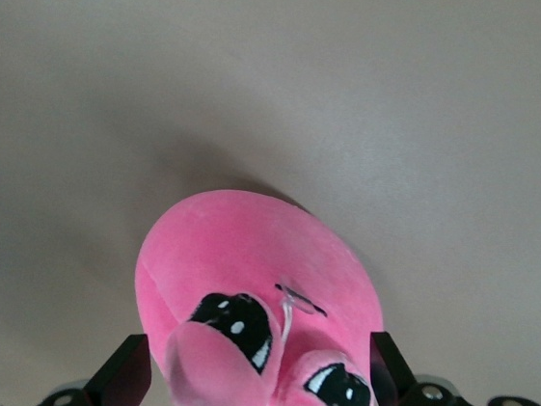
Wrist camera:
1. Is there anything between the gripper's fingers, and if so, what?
A pink plush toy is between the gripper's fingers and appears to be touching them.
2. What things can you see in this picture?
I can see a pink plush toy with black and white markings, two dark gripper fingers and a plain greyish surface.
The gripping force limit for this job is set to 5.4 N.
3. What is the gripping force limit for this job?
The gripping force limit is 5.4 N.
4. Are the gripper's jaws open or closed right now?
The gripper's jaws are open, with a wide gap between them.
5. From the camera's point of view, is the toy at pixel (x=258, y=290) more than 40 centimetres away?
no
